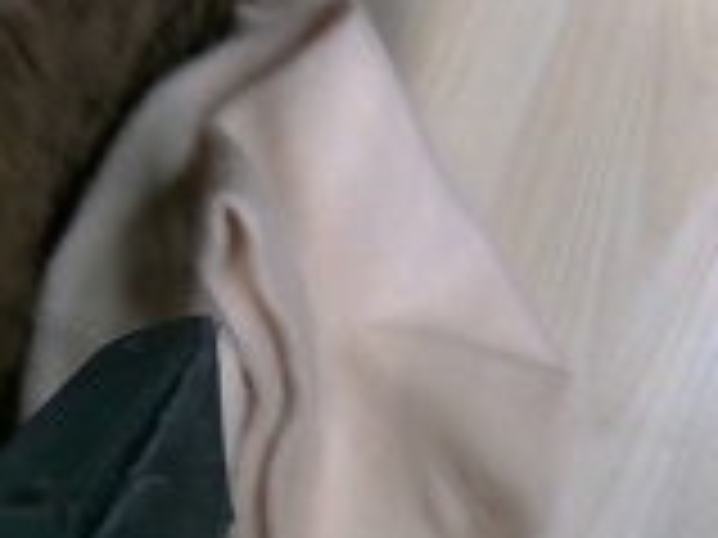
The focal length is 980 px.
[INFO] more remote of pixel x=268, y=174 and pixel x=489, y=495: pixel x=489, y=495
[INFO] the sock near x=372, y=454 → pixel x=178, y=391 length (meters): 0.101
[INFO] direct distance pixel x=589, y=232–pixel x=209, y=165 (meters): 0.089
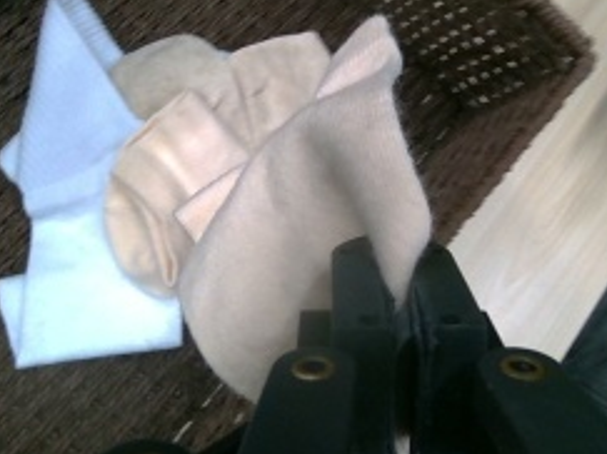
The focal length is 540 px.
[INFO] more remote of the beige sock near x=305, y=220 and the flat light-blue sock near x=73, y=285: flat light-blue sock
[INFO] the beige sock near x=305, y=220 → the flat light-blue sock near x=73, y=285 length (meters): 0.207
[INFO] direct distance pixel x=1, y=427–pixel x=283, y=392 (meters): 0.276
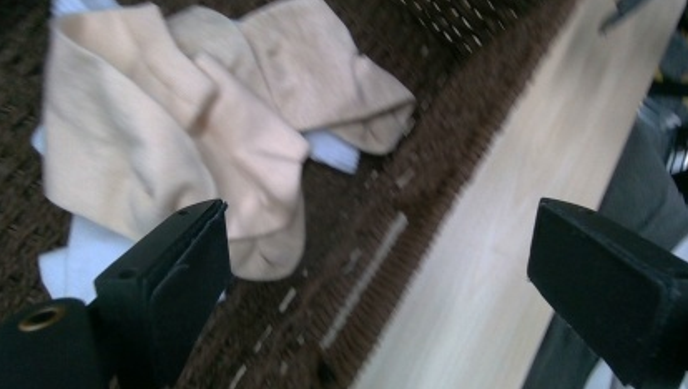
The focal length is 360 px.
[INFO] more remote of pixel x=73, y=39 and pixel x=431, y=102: pixel x=431, y=102
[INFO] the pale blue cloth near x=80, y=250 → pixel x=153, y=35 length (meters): 0.121
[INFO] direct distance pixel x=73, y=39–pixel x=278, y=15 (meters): 0.109
